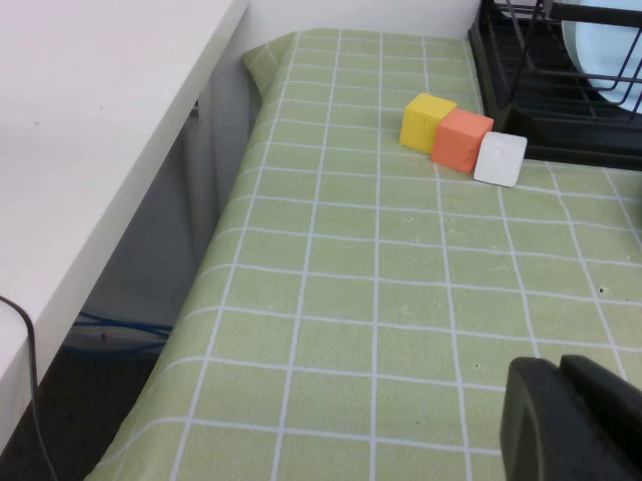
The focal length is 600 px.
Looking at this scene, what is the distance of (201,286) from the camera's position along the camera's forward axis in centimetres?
40.1

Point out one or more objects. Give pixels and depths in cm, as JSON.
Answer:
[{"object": "rack", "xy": [533, 100], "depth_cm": 54.7}, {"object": "orange block", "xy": [460, 138], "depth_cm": 49.2}, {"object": "white block", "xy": [501, 157], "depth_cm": 48.0}, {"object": "yellow block", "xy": [426, 119], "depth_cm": 51.0}]

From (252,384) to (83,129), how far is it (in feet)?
0.940

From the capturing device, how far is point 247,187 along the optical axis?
18.89 inches

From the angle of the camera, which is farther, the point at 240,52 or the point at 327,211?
the point at 240,52

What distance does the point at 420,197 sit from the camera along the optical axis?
47.8cm

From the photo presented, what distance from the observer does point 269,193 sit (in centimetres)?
47.3

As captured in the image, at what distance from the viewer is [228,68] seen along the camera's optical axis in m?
0.770

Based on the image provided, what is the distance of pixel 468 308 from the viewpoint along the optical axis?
388mm

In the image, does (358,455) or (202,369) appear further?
(202,369)

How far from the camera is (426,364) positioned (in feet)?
1.156

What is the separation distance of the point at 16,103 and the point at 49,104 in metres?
0.028

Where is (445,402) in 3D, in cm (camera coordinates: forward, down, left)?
(33.3, 8.4, -7.1)

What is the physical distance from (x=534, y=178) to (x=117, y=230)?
333 millimetres

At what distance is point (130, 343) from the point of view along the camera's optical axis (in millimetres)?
1089

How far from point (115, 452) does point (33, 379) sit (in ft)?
0.196

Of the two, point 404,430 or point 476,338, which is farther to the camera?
point 476,338

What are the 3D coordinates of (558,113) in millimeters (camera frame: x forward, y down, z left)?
(519, -116, -205)
